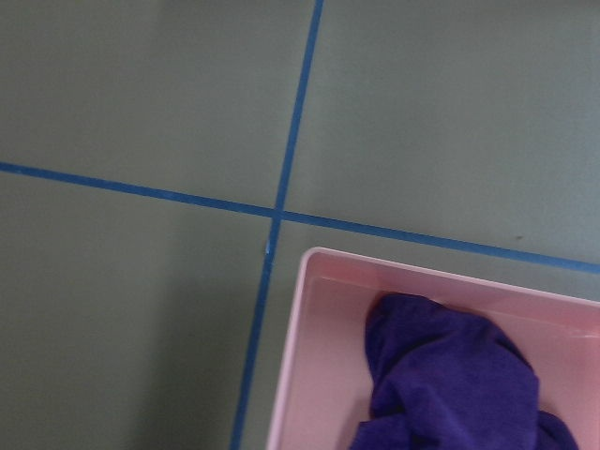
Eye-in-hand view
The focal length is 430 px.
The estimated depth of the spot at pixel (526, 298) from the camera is 37.3 cm.
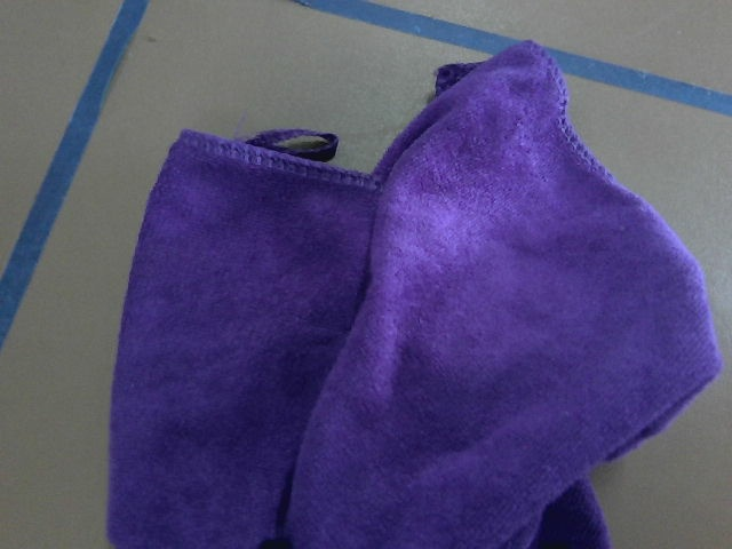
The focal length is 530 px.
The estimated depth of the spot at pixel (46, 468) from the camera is 16.8 cm.
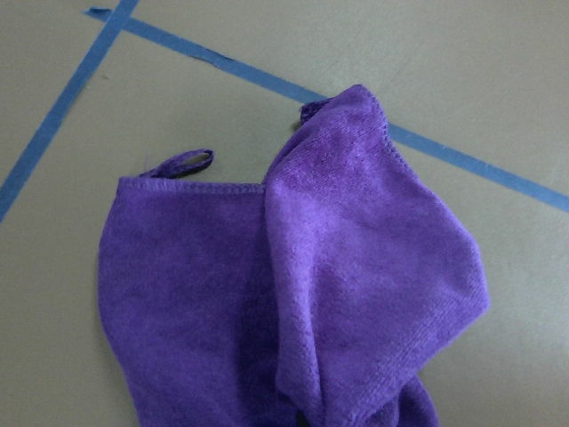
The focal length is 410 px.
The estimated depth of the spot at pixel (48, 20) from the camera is 23.7 cm.
